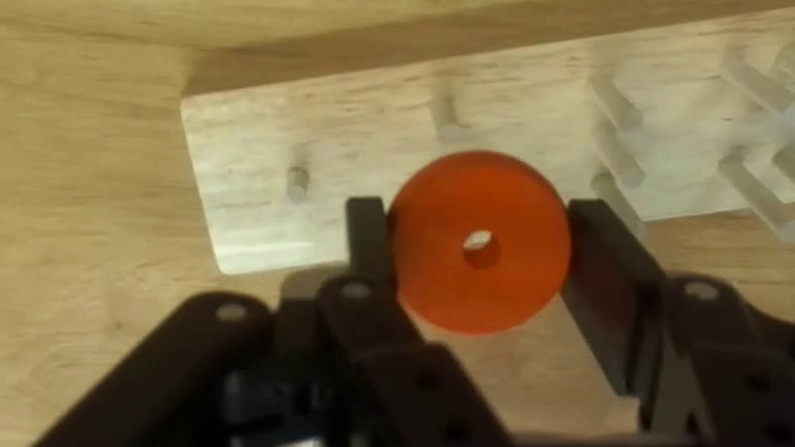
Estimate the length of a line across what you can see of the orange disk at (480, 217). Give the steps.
True size ~ 3.5 cm
Opposite edges: (478, 150), (486, 333)
Size in pixels = sqrt((486 - 478)**2 + (333 - 150)**2) = 183 px
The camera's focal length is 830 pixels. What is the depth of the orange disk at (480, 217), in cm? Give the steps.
Depth = focal length * true size / size in pixels = 830 * 3.5 / 183 = 15.9 cm
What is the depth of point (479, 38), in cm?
21.5
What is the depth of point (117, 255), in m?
0.245
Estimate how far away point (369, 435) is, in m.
0.099
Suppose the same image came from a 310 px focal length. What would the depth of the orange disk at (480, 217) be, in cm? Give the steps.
Depth = focal length * true size / size in pixels = 310 * 3.5 / 183 = 5.9 cm
